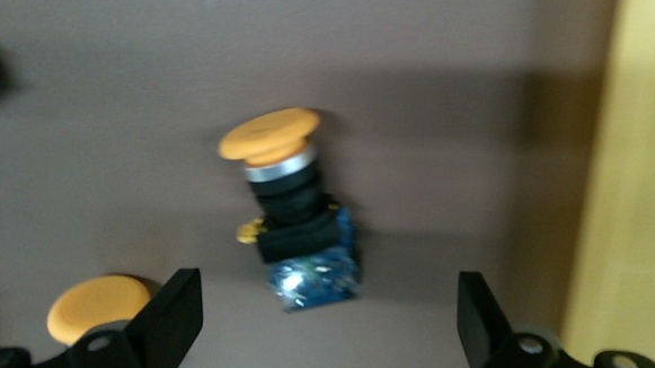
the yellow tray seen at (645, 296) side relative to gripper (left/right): right
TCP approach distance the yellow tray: 3.1 cm
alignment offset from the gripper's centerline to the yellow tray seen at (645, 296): right by 14.1 cm; down by 2.3 cm
